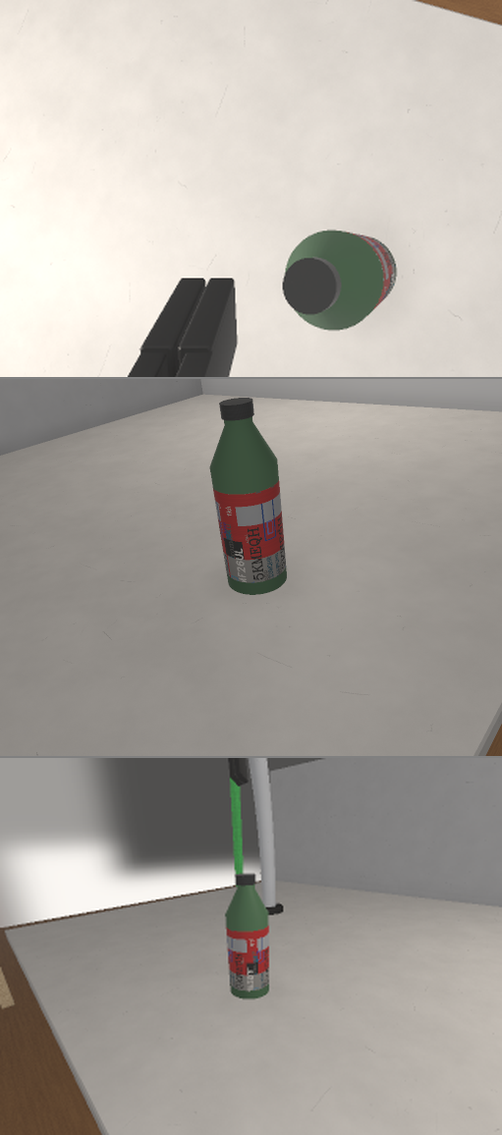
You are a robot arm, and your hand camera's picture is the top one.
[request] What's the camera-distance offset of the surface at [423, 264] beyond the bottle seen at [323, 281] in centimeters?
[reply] About 15.3cm.
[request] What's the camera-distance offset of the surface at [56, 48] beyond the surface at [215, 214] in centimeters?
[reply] About 10.7cm.
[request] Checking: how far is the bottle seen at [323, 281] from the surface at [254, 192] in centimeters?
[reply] About 23.1cm.
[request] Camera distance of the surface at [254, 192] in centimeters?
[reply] About 46.7cm.
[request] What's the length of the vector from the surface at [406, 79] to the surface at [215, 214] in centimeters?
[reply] About 23.1cm.
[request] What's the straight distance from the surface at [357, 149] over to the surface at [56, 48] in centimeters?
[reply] About 38.8cm.
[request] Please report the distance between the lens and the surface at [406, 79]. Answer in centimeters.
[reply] About 42.3cm.
